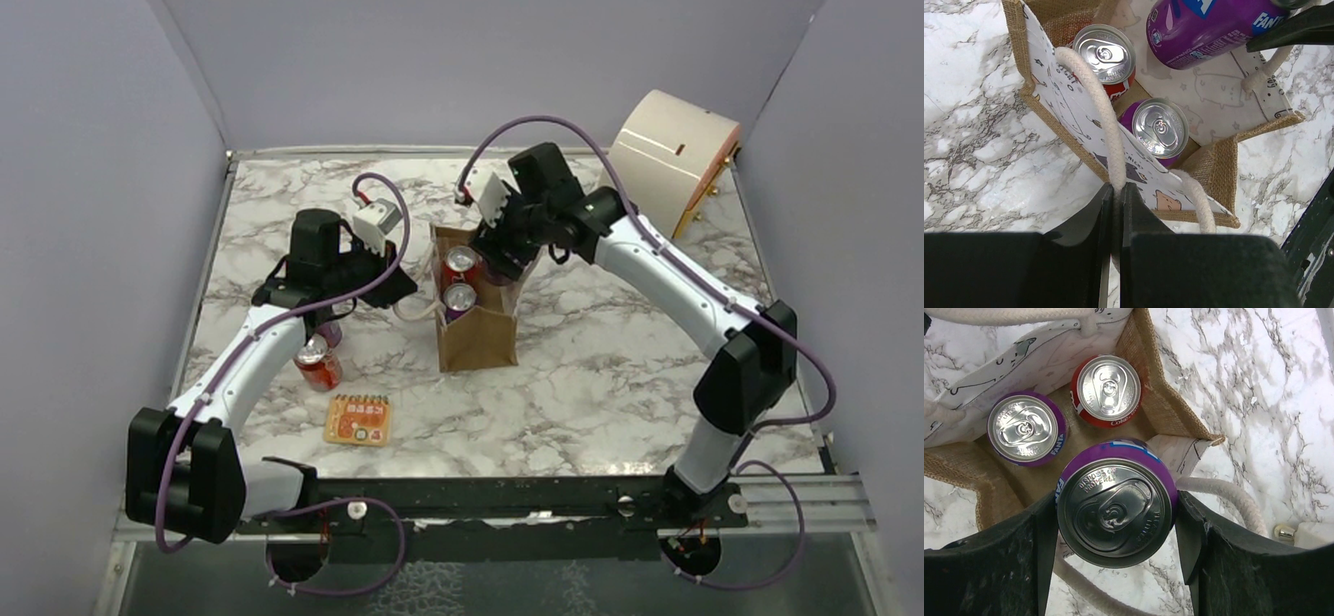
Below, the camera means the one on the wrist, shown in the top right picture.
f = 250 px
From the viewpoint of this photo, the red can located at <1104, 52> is 209 mm away.
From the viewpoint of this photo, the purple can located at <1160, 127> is 216 mm away.
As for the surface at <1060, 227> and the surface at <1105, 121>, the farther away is the surface at <1105, 121>.
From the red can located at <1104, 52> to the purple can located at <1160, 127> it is 78 mm.
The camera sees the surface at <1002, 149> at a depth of 277 mm.
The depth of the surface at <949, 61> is 273 mm.
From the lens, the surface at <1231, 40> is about 161 mm away.
